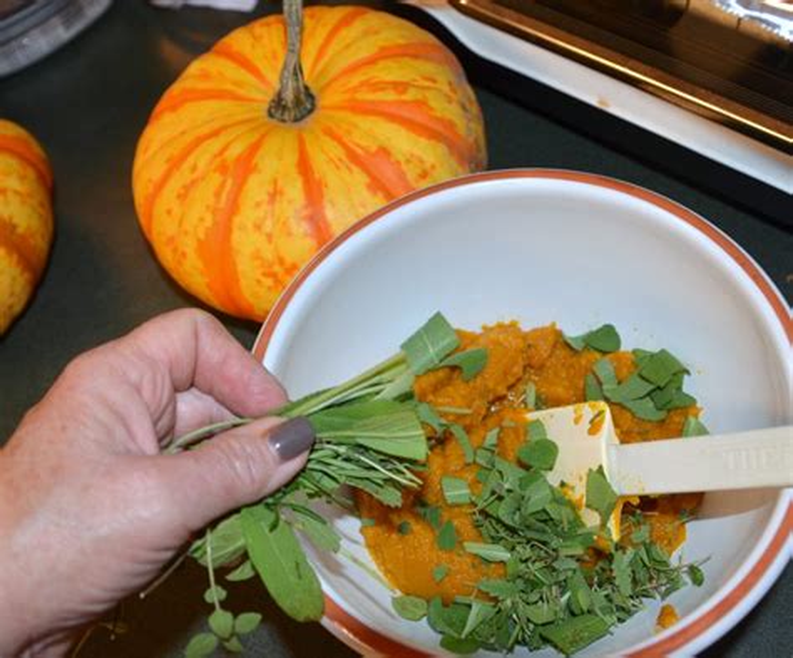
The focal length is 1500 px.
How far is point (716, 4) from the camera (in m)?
0.747
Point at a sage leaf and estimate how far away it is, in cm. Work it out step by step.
Position in the image: (281, 565)
Opposite edges: (250, 508), (315, 620)
Apparent size = sqrt((315 - 250)^2 + (620 - 508)^2) = 129 px
Physical size: about 5.0 cm
Distance from the camera = focal length * physical size / apparent size = 1500 * 5.0 / 129 = 58.1 cm
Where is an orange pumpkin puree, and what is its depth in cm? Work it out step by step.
Position in the image: (477, 421)
Opposite edges: (373, 558), (631, 354)
Apparent size = sqrt((631 - 373)^2 + (558 - 354)^2) = 329 px
Physical size: about 15.4 cm
Distance from the camera = focal length * physical size / apparent size = 1500 * 15.4 / 329 = 70.2 cm
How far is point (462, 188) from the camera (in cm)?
70.2
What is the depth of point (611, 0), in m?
0.762
